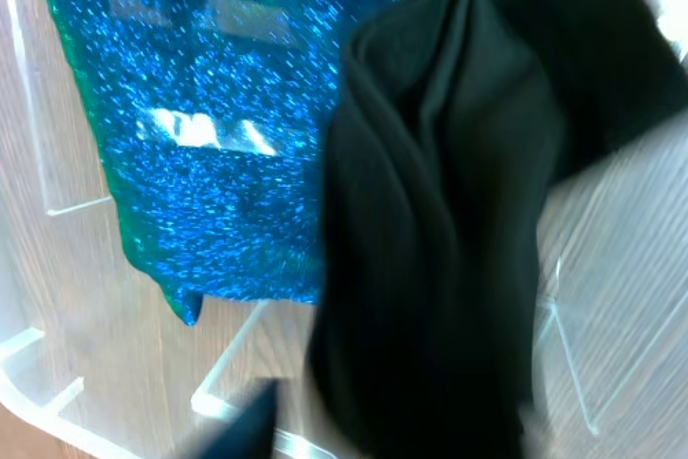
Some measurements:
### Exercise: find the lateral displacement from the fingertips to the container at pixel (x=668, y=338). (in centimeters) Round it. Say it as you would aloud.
Sixteen centimetres right

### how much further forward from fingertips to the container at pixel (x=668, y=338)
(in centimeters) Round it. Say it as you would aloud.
Twelve centimetres

